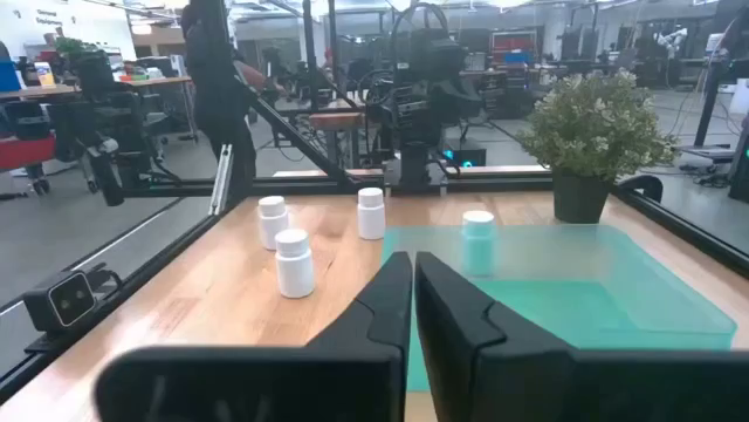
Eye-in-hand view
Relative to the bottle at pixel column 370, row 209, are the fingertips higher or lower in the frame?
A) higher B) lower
B
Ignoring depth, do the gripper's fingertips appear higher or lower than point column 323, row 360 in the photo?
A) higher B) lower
A
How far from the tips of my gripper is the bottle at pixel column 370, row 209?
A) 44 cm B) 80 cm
A
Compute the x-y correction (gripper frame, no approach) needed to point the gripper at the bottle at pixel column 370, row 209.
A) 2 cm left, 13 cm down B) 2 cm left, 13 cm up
A
